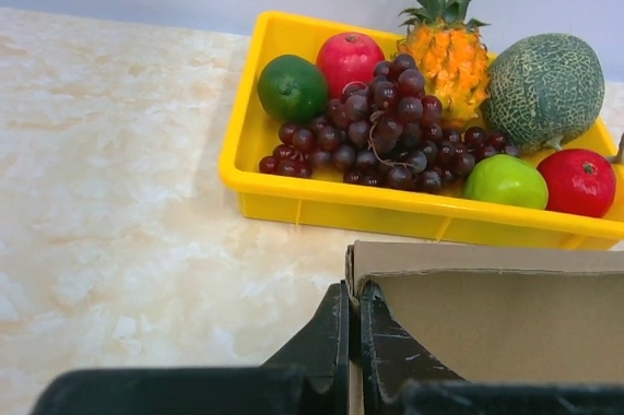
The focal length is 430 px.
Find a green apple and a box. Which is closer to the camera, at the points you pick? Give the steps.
Green apple: at (506, 179), depth ≈ 35.9 cm
Box: at (506, 315), depth ≈ 17.1 cm
Comparison: 17.1 < 35.9
Answer: box
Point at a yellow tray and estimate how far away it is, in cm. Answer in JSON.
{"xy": [324, 201], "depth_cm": 33.5}
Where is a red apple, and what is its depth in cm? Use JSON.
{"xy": [348, 58], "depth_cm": 41.6}
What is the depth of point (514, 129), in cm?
42.2
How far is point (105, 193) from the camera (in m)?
0.352
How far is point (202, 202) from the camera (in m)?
0.366
